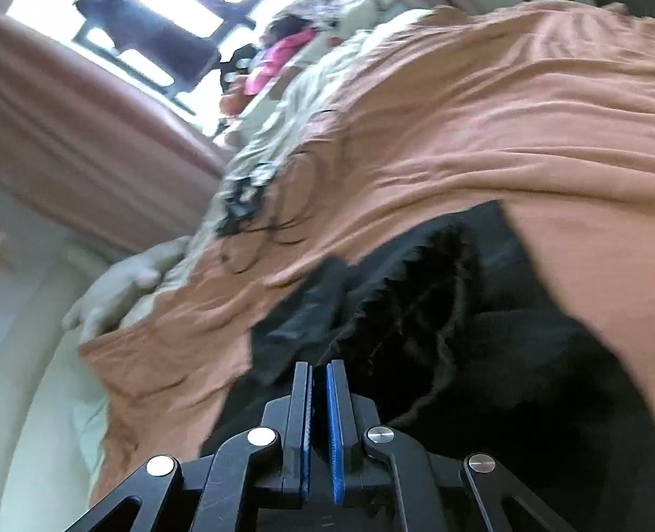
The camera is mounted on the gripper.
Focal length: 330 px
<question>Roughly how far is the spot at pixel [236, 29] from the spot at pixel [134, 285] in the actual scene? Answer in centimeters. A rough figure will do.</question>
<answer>approx. 179 cm</answer>
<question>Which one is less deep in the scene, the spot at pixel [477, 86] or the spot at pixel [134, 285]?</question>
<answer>the spot at pixel [477, 86]</answer>
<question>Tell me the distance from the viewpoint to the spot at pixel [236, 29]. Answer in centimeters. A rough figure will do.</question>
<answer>approx. 173 cm</answer>
